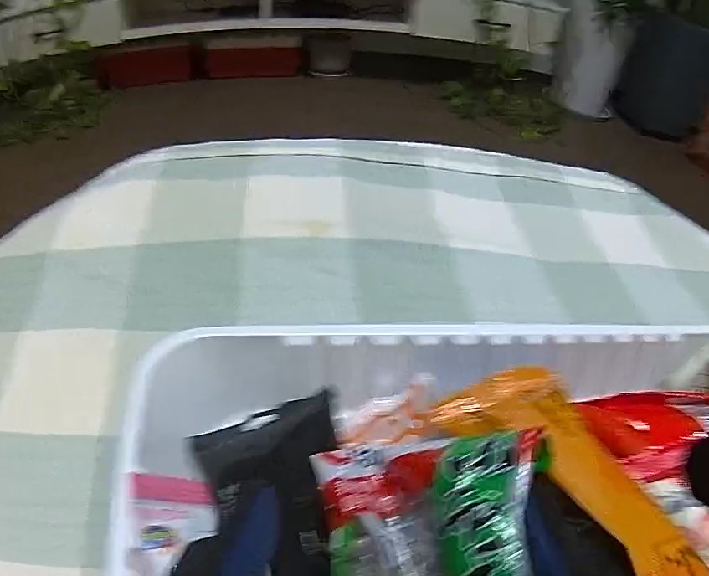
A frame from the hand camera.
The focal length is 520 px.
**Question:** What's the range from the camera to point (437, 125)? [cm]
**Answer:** 166.2 centimetres

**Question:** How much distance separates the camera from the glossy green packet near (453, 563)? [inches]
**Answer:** 4.2 inches

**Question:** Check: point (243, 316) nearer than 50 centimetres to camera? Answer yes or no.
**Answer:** yes

